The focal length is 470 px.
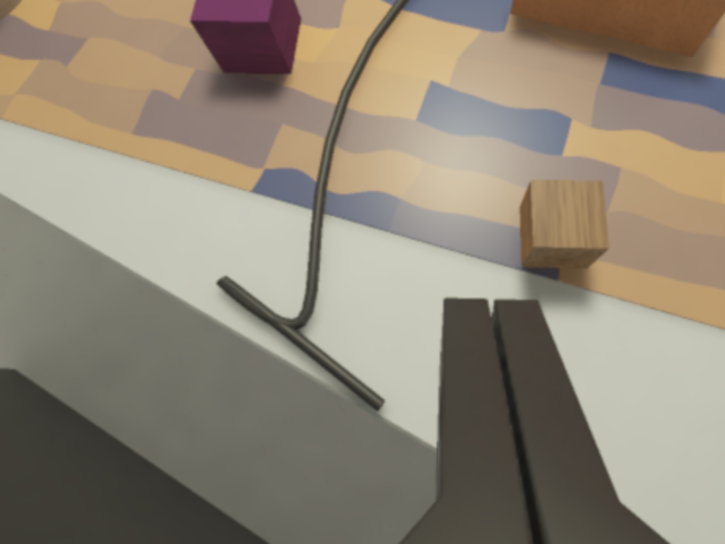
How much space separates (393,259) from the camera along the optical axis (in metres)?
0.264

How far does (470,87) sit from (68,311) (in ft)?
3.527

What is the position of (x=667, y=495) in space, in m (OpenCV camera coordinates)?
(0.142, 0.103, 0.213)

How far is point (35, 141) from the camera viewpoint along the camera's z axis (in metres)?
0.322

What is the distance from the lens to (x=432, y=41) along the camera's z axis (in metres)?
0.295

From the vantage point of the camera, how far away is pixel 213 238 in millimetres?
284

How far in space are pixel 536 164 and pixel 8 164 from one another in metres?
0.328

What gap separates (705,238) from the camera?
0.236m

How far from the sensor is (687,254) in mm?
236

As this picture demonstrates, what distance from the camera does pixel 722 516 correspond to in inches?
8.17

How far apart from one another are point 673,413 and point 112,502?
2.639 feet

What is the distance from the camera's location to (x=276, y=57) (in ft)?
0.949

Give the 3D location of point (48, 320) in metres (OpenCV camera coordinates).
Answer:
(-0.654, 0.096, 1.092)

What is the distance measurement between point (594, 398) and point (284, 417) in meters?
0.803

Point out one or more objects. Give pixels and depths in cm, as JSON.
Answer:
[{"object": "cube", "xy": [563, 224], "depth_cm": 21.5}, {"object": "block", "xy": [248, 16], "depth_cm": 26.3}]
